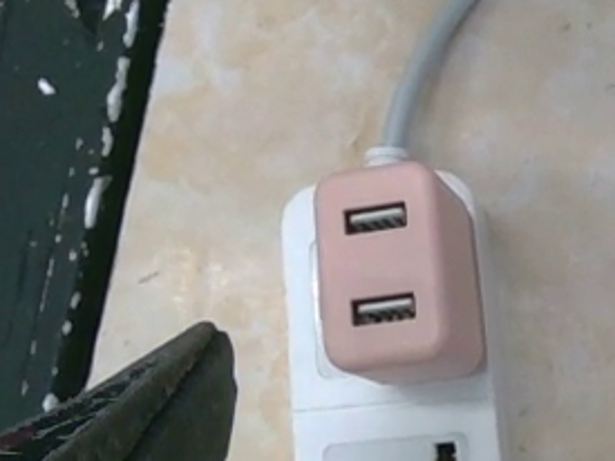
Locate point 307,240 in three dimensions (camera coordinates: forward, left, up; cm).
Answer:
(24.3, -0.1, -0.2)

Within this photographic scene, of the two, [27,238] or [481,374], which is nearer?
[481,374]

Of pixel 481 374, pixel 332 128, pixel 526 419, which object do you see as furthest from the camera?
pixel 332 128

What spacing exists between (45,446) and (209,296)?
176 mm

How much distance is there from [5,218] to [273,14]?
97 mm

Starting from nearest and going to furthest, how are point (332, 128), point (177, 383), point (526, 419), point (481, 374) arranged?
point (177, 383)
point (481, 374)
point (526, 419)
point (332, 128)

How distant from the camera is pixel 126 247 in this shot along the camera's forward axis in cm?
28.8

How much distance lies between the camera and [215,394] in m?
0.14

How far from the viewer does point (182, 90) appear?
293 millimetres

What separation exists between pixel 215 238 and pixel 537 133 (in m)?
0.10

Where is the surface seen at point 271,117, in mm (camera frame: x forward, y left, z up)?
(284, 9, 32)

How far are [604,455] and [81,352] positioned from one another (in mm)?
147

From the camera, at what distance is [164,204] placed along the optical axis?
0.944 ft

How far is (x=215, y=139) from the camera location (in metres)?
0.29

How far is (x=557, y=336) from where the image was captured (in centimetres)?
25.0

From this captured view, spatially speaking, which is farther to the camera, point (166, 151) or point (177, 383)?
point (166, 151)

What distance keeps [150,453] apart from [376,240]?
82mm

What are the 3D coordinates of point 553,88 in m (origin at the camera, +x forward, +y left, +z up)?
(0.263, -0.069, 0.040)

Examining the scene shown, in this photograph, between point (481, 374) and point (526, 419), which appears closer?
point (481, 374)

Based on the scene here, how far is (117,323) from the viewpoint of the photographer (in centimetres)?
28.4

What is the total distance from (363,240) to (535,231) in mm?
84

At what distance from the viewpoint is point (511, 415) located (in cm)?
24.9

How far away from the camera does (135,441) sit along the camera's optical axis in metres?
0.11
